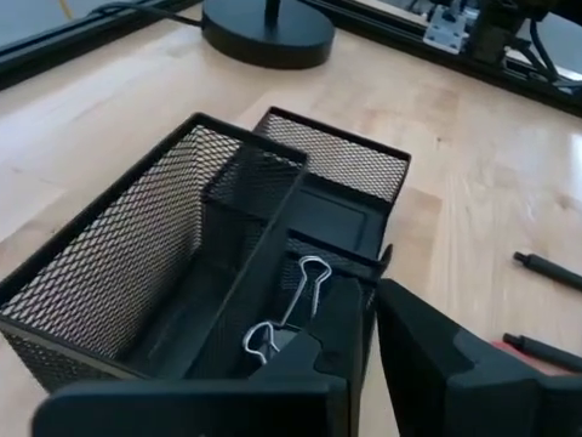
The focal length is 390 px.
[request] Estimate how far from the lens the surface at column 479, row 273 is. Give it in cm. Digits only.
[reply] 26.0
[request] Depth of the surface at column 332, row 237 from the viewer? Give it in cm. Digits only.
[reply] 25.9
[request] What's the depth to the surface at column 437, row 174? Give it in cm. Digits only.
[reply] 33.3
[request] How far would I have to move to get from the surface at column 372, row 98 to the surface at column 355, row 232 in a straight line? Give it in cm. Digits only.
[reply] 20.0
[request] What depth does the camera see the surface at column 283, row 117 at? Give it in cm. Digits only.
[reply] 26.8
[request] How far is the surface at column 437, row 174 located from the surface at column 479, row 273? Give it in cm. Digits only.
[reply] 10.6
